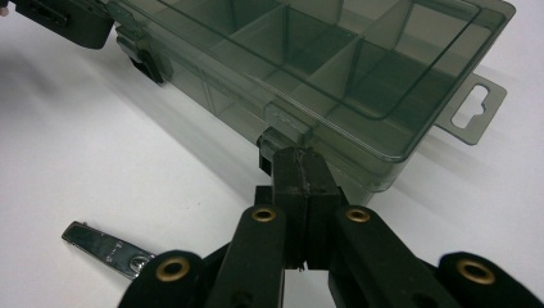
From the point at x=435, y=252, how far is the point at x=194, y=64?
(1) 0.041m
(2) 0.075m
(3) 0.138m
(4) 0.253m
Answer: 3
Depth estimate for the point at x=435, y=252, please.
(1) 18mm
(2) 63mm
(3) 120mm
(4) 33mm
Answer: 3
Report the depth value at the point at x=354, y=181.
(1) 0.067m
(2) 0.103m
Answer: 2
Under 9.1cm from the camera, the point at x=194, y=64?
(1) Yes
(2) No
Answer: 2
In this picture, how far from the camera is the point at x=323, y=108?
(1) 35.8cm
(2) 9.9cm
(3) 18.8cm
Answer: 2
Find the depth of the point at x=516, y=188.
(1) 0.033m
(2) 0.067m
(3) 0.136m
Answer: 3
